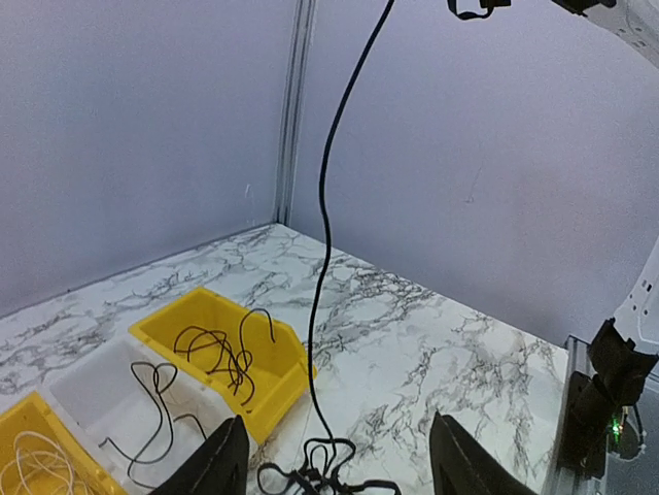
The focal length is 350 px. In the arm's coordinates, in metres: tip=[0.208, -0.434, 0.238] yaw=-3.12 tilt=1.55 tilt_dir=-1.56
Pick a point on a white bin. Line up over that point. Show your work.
White bin: at (77, 384)
Going straight down, the gripper lands: below the picture
Offset right in the picture ≈ -0.231 m
Offset up in the picture ≈ 0.118 m
Picture right, in the arm's axes = (cos(yaw), sin(yaw)) = (cos(-3.12), sin(-3.12)) = (-1.000, -0.022)
Picture up, in the arm's axes = (-sin(yaw), cos(yaw)) = (0.022, -1.000)
Move = offset right × picture right + offset up × picture up = -0.231 × (-1.000, -0.022) + 0.118 × (0.022, -1.000) = (0.234, -0.113) m
Goal = tip + move = (0.208, -0.434) + (0.234, -0.113) = (0.442, -0.547) m
Distance to move = √(0.234² + (-0.113)²) = 0.260 m
Lined up to begin with (within 0.02 m)? 0.260 ≥ 0.02, so no
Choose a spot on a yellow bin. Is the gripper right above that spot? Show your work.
Yellow bin: at (270, 397)
Going straight down, the gripper lands: below the picture
Offset right in the picture ≈ -0.039 m
Offset up in the picture ≈ 0.167 m
Picture right, in the arm's axes = (cos(yaw), sin(yaw)) = (cos(-3.12), sin(-3.12)) = (-1.000, -0.022)
Picture up, in the arm's axes = (-sin(yaw), cos(yaw)) = (0.022, -1.000)
Move = offset right × picture right + offset up × picture up = -0.039 × (-1.000, -0.022) + 0.167 × (0.022, -1.000) = (0.043, -0.166) m
Goal = tip + move = (0.208, -0.434) + (0.043, -0.166) = (0.251, -0.600) m
Distance to move = √(0.043² + (-0.166)²) = 0.171 m
Lined up (within 0.02 m)? 0.171 ≥ 0.02, so no
